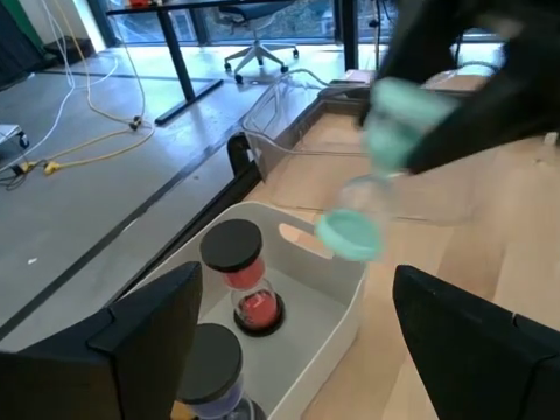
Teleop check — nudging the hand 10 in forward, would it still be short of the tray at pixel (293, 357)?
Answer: No.
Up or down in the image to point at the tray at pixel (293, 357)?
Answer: Down.
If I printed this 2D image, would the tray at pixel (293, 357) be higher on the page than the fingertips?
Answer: No.
